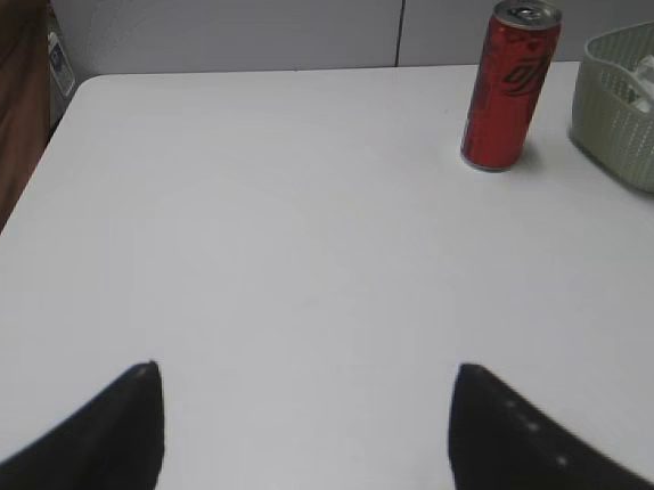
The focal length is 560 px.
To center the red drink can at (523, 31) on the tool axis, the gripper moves 0.172 m to the right and 0.083 m up.
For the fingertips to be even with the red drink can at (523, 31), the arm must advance 0.369 m.
